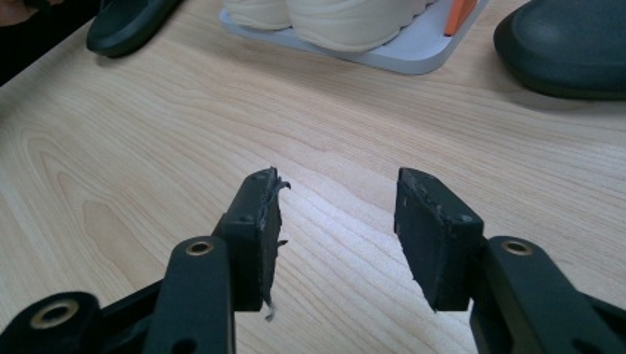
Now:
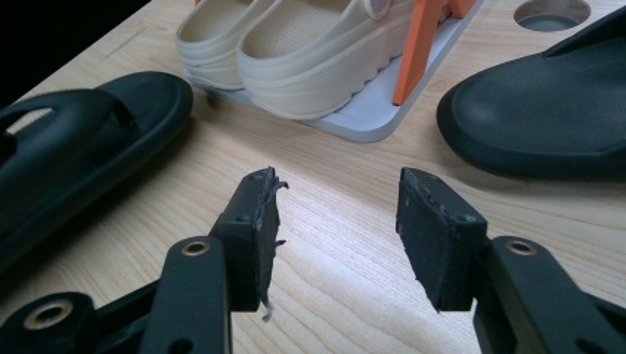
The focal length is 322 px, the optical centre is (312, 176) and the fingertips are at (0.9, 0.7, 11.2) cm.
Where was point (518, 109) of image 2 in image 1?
[587, 29]
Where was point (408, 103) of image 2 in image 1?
[459, 35]
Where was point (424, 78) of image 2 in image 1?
[475, 12]
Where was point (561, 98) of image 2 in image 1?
out of view
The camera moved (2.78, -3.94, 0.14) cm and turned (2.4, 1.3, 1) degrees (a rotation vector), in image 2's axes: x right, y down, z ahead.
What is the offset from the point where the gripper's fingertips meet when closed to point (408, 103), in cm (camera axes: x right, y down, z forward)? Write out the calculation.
Same point in image 1: (459, 35)
Lens distortion: small
Corrected for the turn = (459, 35) rotated by (-2.4, -1.3, -1) degrees = (446, 50)
Disparity in y = 50 - 103 = -53 px
Pixels from centre = 50 - 176 = -126 px
Depth = (focal length * move down - pixels from centre * move ahead) / disparity = (322 * (-3.94) - (-126) * 0.14) / (-53) = (-1268.68 - (-17.64)) / (-53) = -1251.04 / (-53) = 23.6 cm
Right of the camera = (x - centre x) * depth / focal length = (408 - 312) * 23.6 / 322 = 7.0 cm
Down from the camera = (y - centre y) * depth / focal length = (103 - 176) * 23.6 / 322 = -5.4 cm
Offset = (right, down, depth) - fingertips = (7.0, -5.4, 23.6) - (0.9, 0.7, 11.2) = (6.1, -6.1, 12.4) cm
Between the fingers? no
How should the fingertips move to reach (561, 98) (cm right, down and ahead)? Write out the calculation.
Same point in image 1: out of view, so can't triangulate
Depth by eye: about 17.6 cm
Right of the camera: about 13.8 cm
Down from the camera: about -4.3 cm
Offset = (right, down, depth) - fingertips = (13.8, -4.3, 17.6) - (0.9, 0.7, 11.2) = (12.9, -5.0, 6.4) cm
Between the fingers? no
